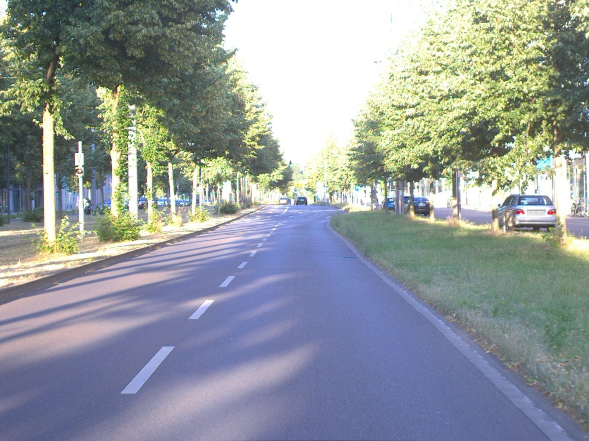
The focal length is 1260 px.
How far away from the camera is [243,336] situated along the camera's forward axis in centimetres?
1340

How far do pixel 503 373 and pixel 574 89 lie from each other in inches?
835

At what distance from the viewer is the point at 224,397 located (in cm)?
945

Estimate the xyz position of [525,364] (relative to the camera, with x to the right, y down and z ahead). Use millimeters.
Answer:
(1954, 1213, 10670)

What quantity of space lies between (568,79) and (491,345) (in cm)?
1731

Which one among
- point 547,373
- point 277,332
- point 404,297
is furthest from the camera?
point 404,297

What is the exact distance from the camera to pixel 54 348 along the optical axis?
40.9ft

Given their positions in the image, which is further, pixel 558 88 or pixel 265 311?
pixel 558 88

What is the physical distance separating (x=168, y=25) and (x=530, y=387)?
18.3 metres

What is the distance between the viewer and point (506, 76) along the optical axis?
3064 cm

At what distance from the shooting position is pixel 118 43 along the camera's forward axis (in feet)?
89.4

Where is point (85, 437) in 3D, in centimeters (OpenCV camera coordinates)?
(-130, 135, 787)

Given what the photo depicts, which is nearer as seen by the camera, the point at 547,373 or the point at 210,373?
the point at 547,373

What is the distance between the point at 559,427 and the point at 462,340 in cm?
471

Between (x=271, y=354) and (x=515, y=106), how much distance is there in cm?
1895

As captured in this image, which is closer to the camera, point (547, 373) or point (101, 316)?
point (547, 373)

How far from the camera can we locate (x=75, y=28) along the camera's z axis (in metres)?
27.3

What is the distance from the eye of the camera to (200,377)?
10412 mm

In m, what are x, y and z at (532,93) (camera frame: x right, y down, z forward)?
(5.50, -2.93, 29.12)

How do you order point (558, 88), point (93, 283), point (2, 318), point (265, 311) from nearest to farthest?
point (2, 318) < point (265, 311) < point (93, 283) < point (558, 88)

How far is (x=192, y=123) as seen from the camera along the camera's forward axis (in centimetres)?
4894

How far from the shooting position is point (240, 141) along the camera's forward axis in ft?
226

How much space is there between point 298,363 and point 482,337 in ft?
8.67
